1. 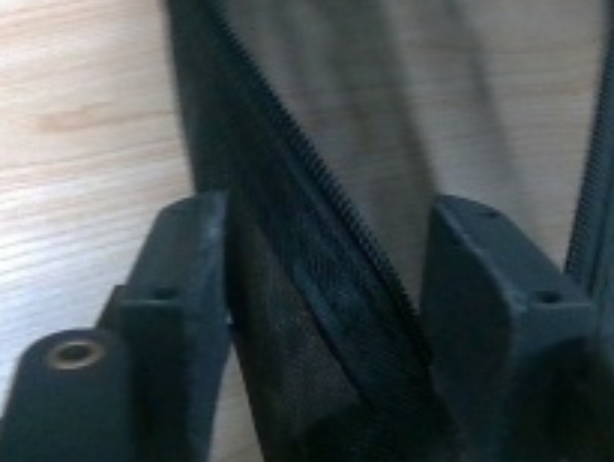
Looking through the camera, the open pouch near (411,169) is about 19.1 cm away.
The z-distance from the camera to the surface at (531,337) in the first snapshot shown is 7.7 cm.
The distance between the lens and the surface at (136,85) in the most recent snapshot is 19.2 cm.
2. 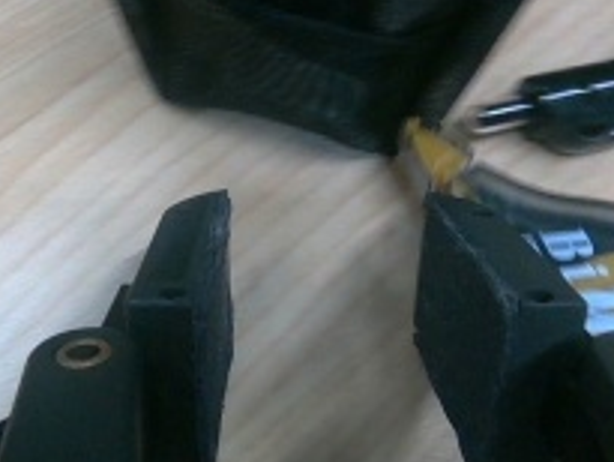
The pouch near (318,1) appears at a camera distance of 9.5 cm.
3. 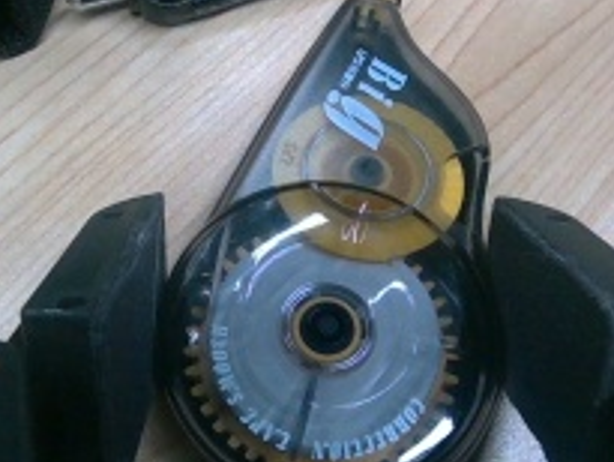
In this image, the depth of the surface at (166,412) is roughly 8.9 cm.
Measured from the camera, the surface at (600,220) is 11.9 cm away.
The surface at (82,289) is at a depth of 6.9 cm.
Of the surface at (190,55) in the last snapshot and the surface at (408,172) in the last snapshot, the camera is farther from the surface at (190,55) in the last snapshot.
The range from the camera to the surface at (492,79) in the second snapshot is 13.4 cm.
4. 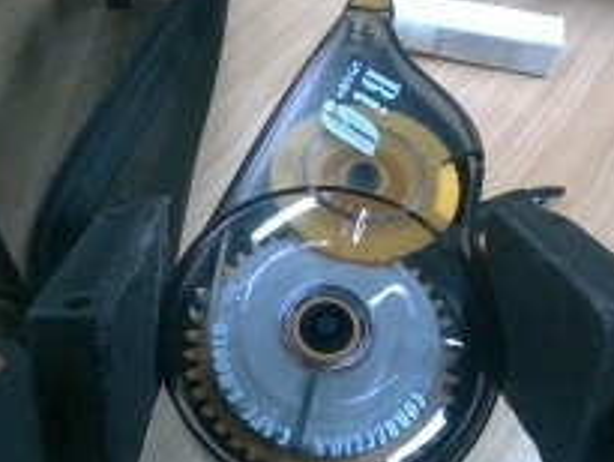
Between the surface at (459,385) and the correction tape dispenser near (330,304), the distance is 2.1 cm.
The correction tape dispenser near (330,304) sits 9.2 cm from the camera.
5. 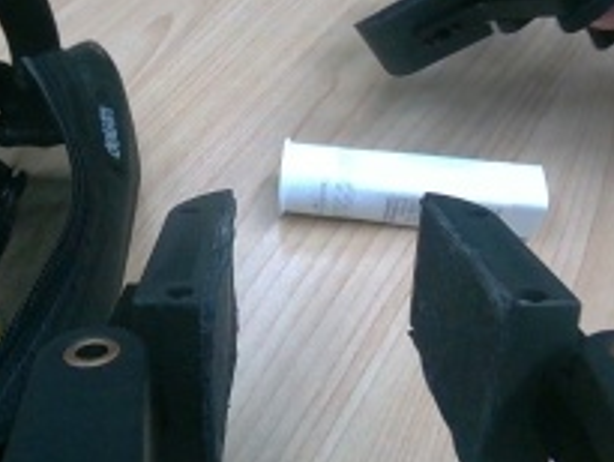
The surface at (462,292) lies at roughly 8.8 cm from the camera.
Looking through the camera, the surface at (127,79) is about 28.3 cm away.
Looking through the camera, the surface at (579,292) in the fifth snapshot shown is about 21.8 cm away.
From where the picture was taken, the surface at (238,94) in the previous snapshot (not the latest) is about 28.0 cm away.
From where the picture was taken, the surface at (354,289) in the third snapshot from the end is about 8.4 cm away.
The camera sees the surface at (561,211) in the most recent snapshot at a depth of 24.0 cm.
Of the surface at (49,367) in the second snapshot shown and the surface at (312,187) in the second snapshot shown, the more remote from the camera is the surface at (312,187) in the second snapshot shown.
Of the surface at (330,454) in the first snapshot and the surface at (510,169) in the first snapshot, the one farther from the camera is the surface at (510,169) in the first snapshot.
